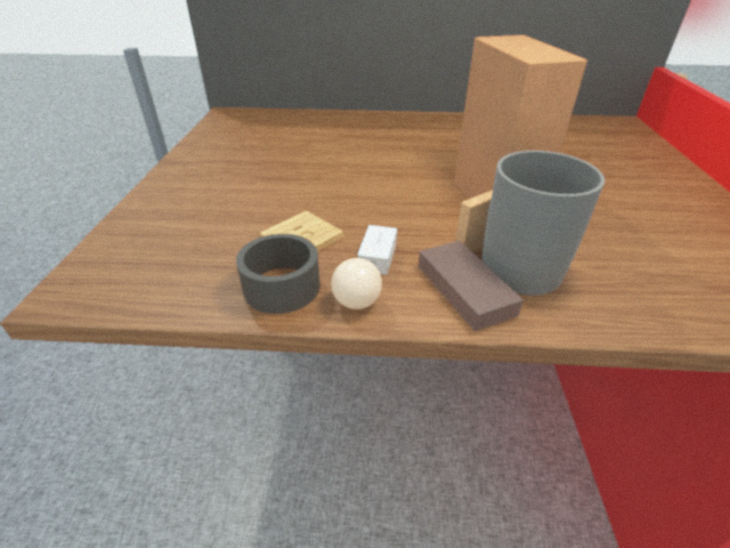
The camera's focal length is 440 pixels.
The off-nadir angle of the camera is 51°.
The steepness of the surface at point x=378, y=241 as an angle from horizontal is 0°.
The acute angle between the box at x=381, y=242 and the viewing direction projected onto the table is 12°.
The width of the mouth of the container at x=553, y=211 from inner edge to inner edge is 104 mm.
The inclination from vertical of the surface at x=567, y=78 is 0°.
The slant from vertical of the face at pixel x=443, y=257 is 90°.
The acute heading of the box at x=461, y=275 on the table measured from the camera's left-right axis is 66°.
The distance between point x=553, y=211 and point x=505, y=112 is 184 mm.
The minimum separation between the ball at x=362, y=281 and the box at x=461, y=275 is 70 mm.
